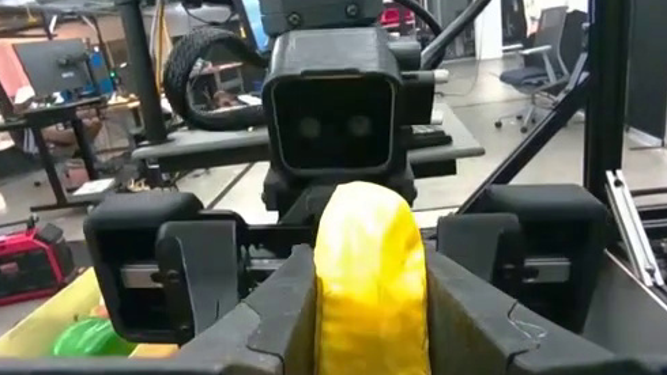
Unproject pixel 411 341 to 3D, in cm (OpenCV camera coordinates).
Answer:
(1.5, 3.0, 8.5)

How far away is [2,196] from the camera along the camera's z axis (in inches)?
187.36

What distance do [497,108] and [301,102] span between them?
494.3 centimetres

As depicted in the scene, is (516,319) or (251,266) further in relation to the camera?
(251,266)

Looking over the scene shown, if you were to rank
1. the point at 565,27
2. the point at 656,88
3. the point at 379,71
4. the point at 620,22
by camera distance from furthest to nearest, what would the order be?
the point at 565,27
the point at 656,88
the point at 620,22
the point at 379,71

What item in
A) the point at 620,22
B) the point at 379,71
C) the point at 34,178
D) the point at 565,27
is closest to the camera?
the point at 379,71

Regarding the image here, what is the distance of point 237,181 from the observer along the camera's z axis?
3.905 meters

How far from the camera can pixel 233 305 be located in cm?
14.4

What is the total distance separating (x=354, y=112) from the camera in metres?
0.160

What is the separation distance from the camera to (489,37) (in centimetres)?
481.1

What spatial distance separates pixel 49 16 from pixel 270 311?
607.9 cm

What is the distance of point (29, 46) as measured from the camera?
3.449 metres

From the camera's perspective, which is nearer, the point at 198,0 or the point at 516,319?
the point at 516,319

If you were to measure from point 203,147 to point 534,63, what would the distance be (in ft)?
14.094

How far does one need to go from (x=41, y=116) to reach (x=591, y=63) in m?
4.158

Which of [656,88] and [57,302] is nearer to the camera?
[57,302]

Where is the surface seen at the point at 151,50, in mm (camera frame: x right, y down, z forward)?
(-433, -326, 1039)

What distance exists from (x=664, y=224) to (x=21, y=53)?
4.194m

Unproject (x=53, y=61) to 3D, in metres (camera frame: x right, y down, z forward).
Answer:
(-2.314, -1.041, 3.577)

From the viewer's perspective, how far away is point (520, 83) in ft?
14.475

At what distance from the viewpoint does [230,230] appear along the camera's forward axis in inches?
5.86

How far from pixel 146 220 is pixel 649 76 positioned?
4.472 meters

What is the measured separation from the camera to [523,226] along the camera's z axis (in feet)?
0.506
